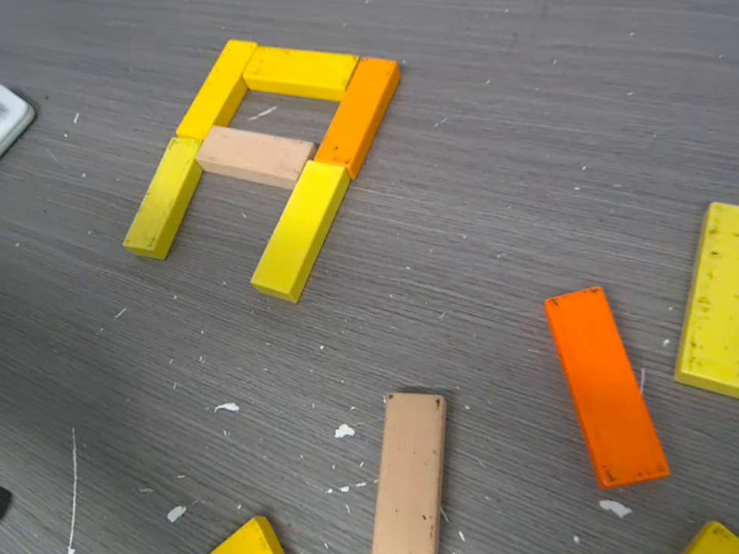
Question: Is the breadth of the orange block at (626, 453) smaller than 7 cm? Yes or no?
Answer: yes

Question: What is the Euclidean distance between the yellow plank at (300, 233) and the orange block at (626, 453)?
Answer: 21.4 cm

